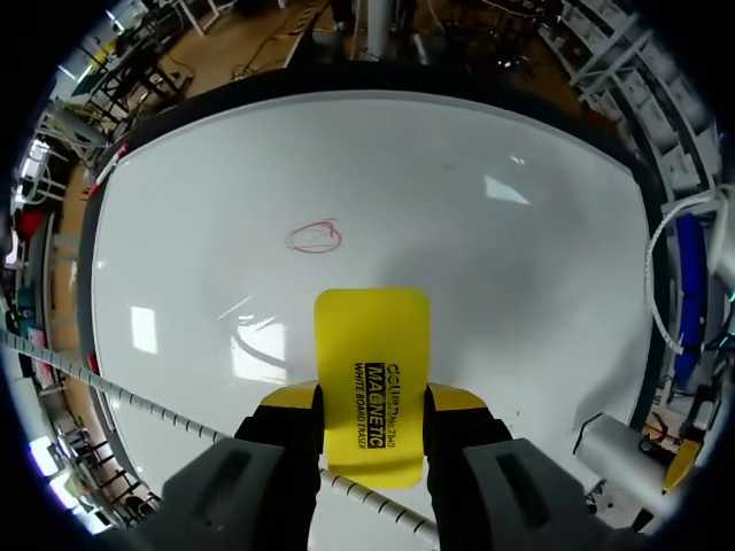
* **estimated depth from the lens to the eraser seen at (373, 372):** 9 centimetres
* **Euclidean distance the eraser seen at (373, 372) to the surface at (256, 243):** 15 centimetres
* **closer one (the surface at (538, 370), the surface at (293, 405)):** the surface at (293, 405)
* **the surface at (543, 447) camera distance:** 17 centimetres
